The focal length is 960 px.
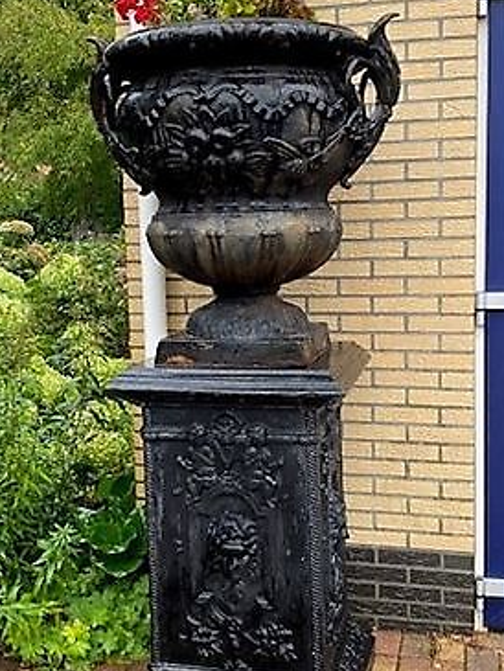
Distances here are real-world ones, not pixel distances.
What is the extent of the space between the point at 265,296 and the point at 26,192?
893 centimetres

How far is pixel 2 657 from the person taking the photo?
3024 millimetres

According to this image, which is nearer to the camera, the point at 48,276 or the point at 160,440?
the point at 160,440

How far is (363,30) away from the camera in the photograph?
2981mm

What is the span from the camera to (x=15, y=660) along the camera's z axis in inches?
118

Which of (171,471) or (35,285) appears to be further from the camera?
(35,285)

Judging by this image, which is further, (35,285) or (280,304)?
(35,285)

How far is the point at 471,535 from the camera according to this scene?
10.2 feet

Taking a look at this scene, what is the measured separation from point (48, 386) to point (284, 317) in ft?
5.61

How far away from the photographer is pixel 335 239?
2571 millimetres

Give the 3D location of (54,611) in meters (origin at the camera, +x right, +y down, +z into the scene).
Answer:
(-0.60, 0.84, 2.89)

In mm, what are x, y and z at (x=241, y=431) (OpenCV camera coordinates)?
(-26, 244, 2436)

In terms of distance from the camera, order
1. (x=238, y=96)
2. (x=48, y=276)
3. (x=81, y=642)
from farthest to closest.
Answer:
1. (x=48, y=276)
2. (x=81, y=642)
3. (x=238, y=96)

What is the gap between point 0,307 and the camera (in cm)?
574

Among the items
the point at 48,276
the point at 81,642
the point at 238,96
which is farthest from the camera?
the point at 48,276

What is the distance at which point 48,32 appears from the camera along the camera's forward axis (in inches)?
428

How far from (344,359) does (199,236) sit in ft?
2.02

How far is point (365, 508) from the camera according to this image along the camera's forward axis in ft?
10.5

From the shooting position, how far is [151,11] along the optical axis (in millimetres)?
2476

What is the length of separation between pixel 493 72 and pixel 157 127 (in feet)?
3.81

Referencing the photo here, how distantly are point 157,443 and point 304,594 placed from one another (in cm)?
55

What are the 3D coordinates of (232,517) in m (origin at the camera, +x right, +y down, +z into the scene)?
(-0.05, 0.47, 2.48)

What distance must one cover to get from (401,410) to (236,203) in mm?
1050
